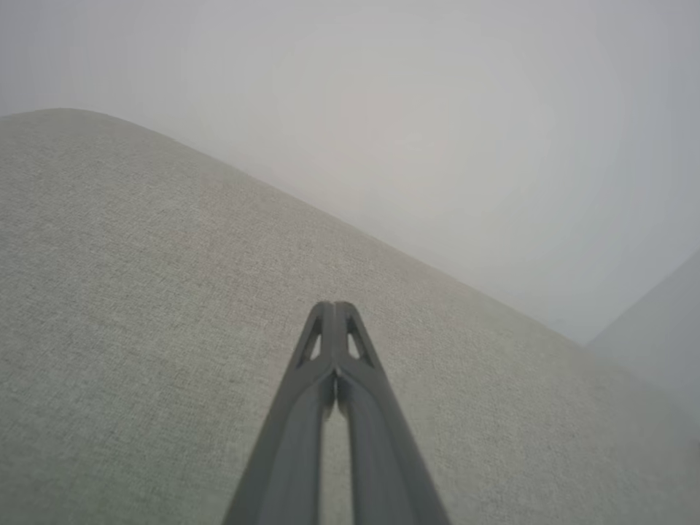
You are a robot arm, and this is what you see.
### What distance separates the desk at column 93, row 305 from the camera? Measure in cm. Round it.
The desk at column 93, row 305 sits about 21 centimeters away.

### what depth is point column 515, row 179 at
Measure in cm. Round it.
That's 62 centimeters.

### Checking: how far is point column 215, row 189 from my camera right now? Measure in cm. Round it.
It's 38 centimeters away.

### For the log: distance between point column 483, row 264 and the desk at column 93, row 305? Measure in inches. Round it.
Close to 26 inches.

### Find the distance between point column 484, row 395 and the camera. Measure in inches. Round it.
12 inches from the camera.

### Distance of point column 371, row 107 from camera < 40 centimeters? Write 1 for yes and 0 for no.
0

